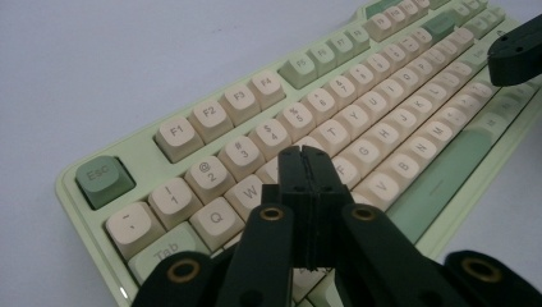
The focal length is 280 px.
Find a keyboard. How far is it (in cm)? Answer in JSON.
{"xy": [382, 96], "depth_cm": 17.4}
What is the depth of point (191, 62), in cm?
22.0
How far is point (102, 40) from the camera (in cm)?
22.6
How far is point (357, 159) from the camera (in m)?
0.143
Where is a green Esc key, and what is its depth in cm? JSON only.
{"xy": [102, 177], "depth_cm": 11.7}
